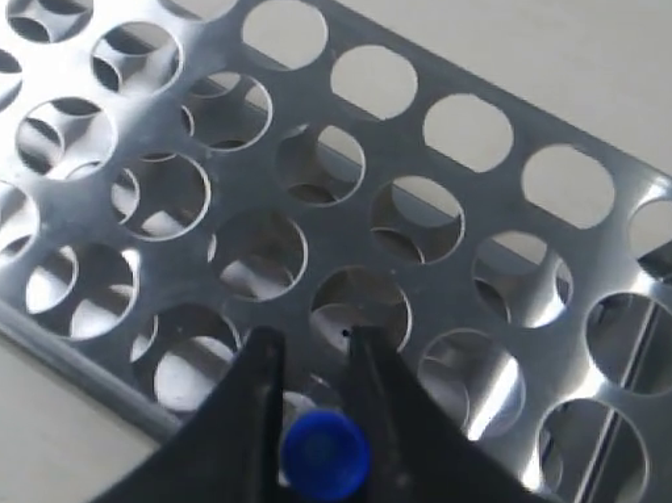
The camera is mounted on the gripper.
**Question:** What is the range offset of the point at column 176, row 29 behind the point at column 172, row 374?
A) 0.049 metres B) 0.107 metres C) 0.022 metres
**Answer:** C) 0.022 metres

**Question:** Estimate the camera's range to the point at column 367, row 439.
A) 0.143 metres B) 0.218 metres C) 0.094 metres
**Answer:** C) 0.094 metres

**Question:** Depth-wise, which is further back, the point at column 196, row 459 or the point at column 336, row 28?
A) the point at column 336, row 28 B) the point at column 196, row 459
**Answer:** A) the point at column 336, row 28

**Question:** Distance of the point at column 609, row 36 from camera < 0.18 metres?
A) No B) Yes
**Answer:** A) No

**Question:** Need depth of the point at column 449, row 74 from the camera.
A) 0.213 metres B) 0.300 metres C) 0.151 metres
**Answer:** C) 0.151 metres

